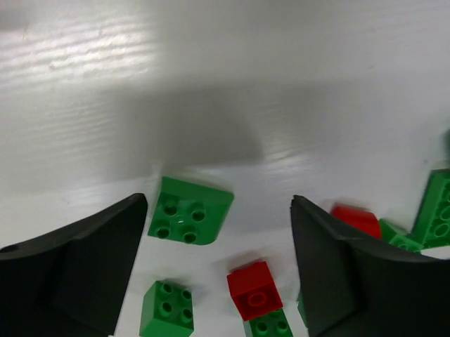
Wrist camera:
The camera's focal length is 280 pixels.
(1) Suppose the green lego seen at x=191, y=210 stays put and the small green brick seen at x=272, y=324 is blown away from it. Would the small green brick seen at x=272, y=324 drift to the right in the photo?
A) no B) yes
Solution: B) yes
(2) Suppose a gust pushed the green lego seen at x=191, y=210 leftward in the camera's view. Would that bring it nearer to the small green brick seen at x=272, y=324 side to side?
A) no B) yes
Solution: A) no
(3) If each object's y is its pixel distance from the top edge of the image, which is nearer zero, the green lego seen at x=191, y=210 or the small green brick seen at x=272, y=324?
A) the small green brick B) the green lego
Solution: B) the green lego
